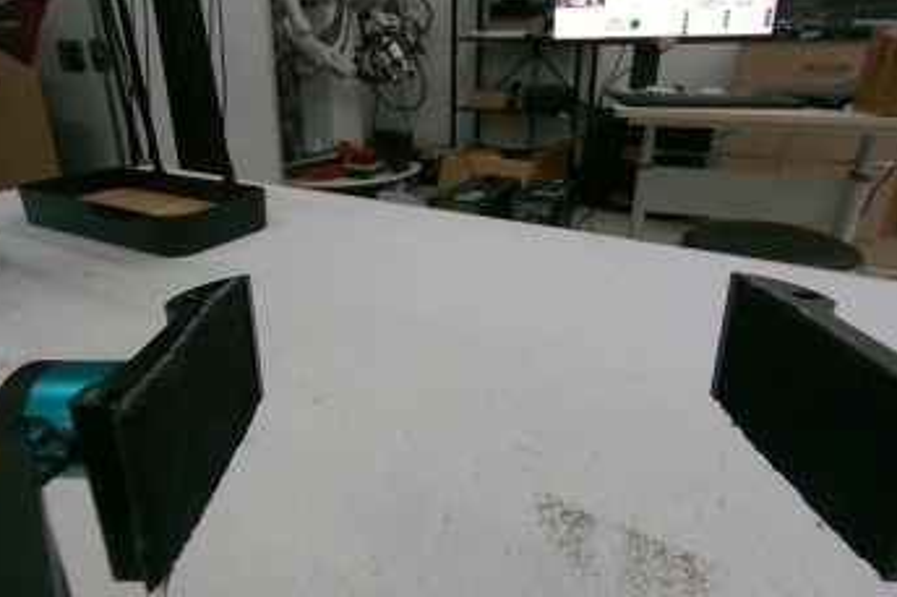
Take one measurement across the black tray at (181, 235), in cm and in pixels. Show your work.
Physical size: about 20.2 cm
Edge pixels: (18, 193), (261, 228)
Size in the image = sqrt((261 - 18)^2 + (228 - 193)^2) = 246 px
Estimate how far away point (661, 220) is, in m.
2.723
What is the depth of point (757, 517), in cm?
17.4
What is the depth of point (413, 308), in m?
0.315
